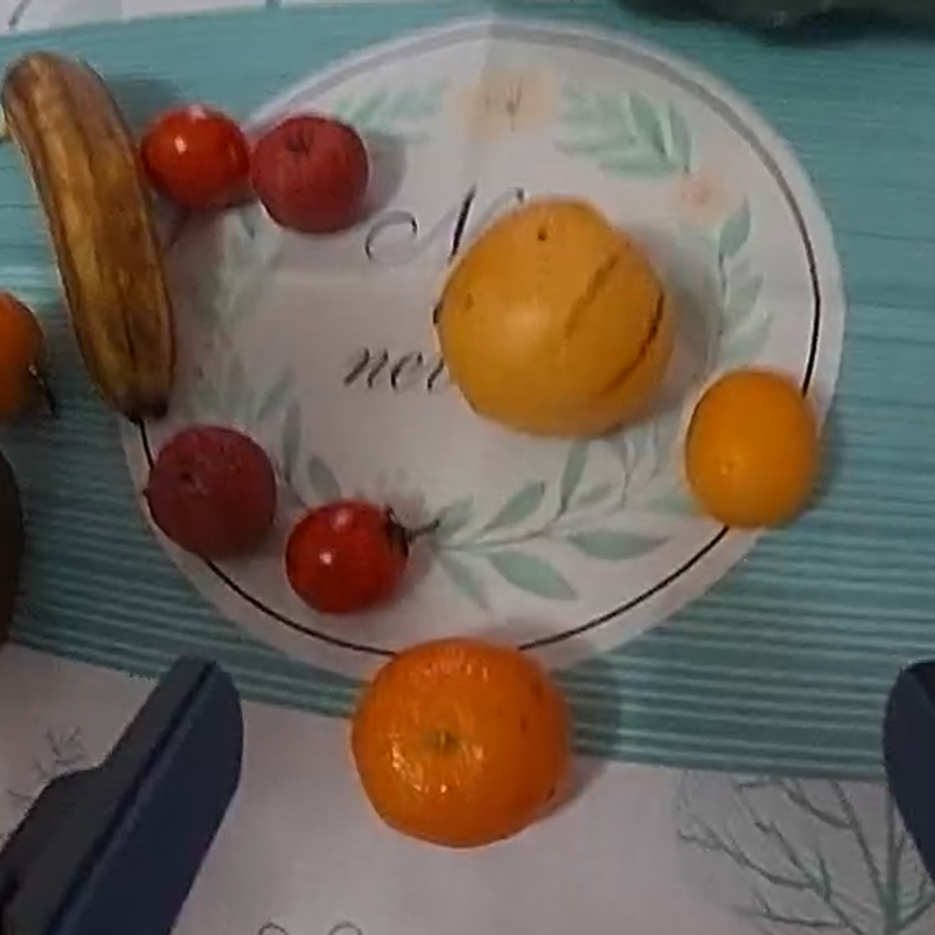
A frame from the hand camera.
Query: Putting the orange at <462, 739> into the spot the printed white circle currently occupies means moving it which way in the image, right or left?
Result: right
Query: Were this image turned on its side counterclockwise, would the printed white circle be shown below or above the orange at <462, 739>?
Result: above
Query: If this photo were cut into a left photo and a right photo, which one, left or right, would the brown banana mostly fit into?
Result: left
Query: Which side of the photo, top or bottom, should a crop start from so that the orange at <462, 739> disappears before the printed white circle?
Result: bottom
